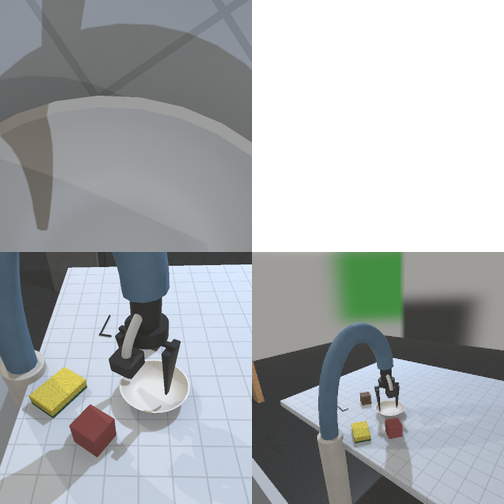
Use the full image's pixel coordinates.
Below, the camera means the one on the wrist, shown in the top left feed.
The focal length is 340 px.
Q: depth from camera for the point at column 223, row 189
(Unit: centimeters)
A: Looks like 10.4 cm.
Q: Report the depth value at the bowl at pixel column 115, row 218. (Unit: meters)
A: About 0.116 m from the camera.
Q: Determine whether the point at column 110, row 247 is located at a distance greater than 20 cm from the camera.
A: No
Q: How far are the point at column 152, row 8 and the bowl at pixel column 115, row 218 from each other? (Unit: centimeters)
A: I'd say 7.2 cm.
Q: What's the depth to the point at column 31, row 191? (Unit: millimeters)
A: Estimated at 113 mm.
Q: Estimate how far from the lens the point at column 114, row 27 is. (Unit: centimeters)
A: It's about 11.6 cm away.
